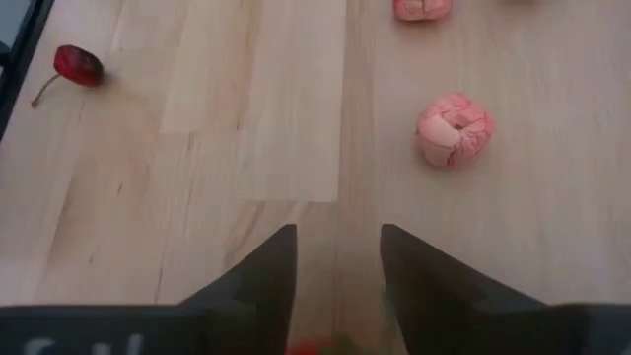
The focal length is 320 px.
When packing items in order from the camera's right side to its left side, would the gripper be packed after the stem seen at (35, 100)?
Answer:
No.
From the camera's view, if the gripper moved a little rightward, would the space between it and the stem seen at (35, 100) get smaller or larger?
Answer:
Larger.
